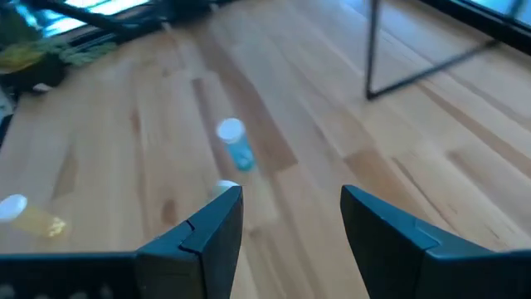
Prompt: gripper pushed 7 centimeters where it points... still short of the blue bottle?
(1) Yes
(2) No
Response: 1

Prompt: to reach the blue bottle do the jaws go right?
(1) Yes
(2) No
Response: 2

